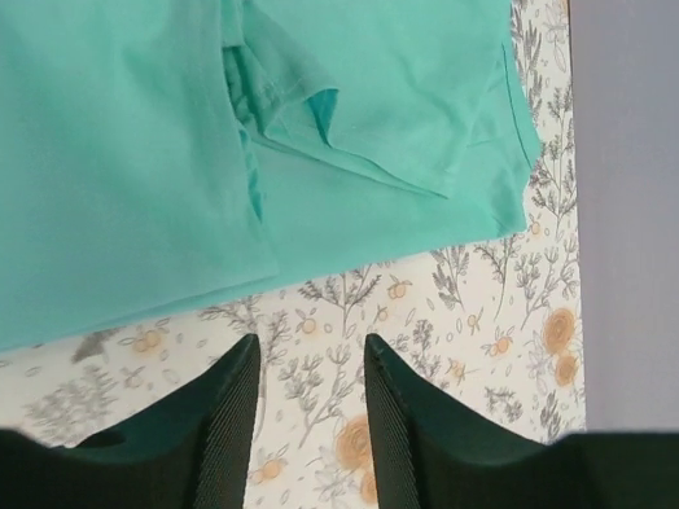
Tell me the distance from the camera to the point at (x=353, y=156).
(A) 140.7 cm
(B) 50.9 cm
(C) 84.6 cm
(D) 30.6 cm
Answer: D
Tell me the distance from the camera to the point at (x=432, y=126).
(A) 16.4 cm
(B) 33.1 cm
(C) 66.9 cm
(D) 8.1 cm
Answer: B
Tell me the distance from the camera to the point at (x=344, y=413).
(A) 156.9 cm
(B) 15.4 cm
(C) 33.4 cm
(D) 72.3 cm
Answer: C
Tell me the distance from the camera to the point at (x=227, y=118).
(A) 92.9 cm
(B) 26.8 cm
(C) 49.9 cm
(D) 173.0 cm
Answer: B
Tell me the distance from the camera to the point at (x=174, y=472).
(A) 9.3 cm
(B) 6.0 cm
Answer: B
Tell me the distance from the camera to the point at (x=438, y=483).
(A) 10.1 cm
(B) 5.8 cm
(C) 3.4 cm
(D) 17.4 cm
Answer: B
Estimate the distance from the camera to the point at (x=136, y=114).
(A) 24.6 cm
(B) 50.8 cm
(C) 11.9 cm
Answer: A
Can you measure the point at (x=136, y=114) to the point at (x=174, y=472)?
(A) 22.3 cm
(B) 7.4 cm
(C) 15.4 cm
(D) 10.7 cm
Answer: A
